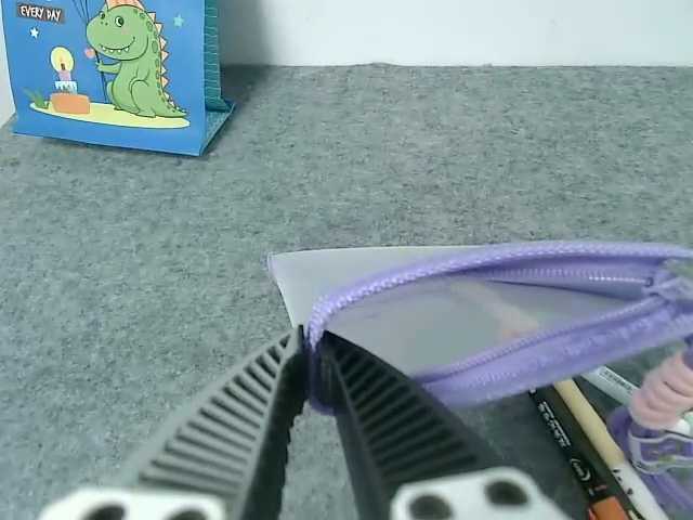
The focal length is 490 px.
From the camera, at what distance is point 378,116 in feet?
1.465

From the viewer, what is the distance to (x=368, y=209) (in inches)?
14.82

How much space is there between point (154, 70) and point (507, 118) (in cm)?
30.6

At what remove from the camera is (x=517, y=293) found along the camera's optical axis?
0.508 feet

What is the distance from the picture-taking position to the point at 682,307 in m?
0.139

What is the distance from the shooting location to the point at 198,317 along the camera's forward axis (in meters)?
0.330

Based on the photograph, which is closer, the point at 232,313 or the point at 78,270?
the point at 232,313

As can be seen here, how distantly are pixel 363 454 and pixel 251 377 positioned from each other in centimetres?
3.3

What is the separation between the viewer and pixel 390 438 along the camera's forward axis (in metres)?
0.088

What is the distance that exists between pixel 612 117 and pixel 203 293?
1.187 ft

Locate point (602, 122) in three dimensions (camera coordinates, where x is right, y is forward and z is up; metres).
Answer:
(0.216, 0.410, 0.115)

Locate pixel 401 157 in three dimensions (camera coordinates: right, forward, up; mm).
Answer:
(48, 410, 86)

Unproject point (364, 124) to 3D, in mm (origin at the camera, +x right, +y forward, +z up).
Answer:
(19, 442, 123)

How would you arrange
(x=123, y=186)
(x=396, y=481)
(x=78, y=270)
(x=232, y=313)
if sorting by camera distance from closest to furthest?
(x=396, y=481) < (x=232, y=313) < (x=78, y=270) < (x=123, y=186)

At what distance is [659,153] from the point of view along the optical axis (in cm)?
38.2

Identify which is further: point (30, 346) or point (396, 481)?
point (30, 346)

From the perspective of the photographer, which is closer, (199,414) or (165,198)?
(199,414)

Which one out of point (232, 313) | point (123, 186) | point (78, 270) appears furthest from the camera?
point (123, 186)

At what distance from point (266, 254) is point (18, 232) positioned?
215 mm

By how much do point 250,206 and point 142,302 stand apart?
4.34 inches

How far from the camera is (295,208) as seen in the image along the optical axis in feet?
1.266

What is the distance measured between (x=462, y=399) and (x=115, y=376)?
250mm

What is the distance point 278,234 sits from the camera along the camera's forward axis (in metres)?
0.370
